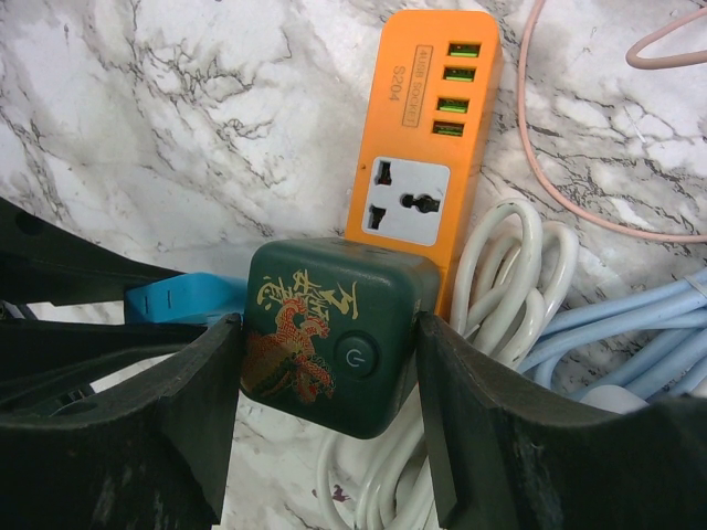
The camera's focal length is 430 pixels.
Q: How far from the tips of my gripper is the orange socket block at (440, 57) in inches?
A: 4 inches
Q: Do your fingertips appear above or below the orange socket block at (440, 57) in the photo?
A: below
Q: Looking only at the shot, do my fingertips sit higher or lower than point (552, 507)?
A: higher
